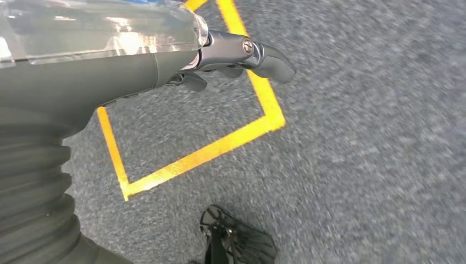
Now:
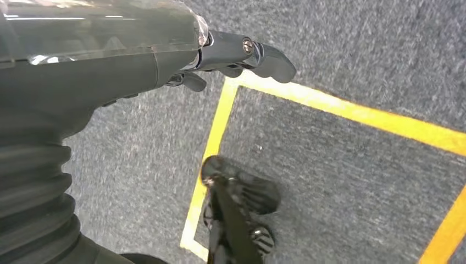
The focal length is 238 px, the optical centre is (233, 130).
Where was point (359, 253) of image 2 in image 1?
out of view
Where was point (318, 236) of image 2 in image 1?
out of view
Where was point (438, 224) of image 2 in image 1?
out of view
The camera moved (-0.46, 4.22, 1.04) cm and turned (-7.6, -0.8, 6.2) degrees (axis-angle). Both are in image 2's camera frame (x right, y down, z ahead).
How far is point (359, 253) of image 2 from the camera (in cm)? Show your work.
Same point in image 1: out of view, so can't triangulate
Estimated depth ≈ 33.1 cm
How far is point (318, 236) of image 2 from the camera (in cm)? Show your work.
Same point in image 1: out of view, so can't triangulate
Estimated depth ≈ 35.3 cm
